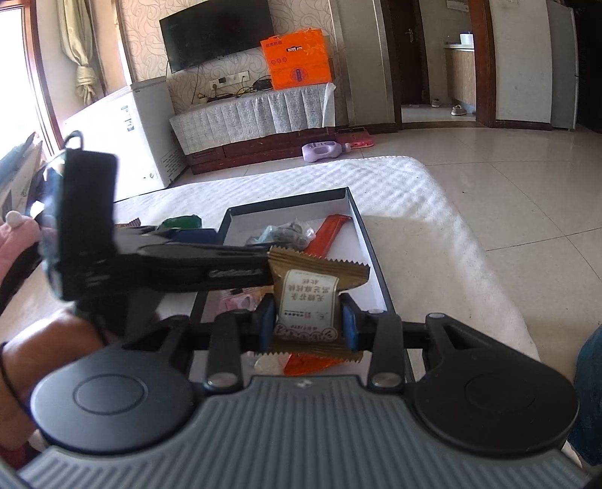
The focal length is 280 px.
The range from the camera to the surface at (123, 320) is 14.9 cm.
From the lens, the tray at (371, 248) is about 26.1 cm away.
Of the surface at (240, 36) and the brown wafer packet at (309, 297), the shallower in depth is the brown wafer packet at (309, 297).
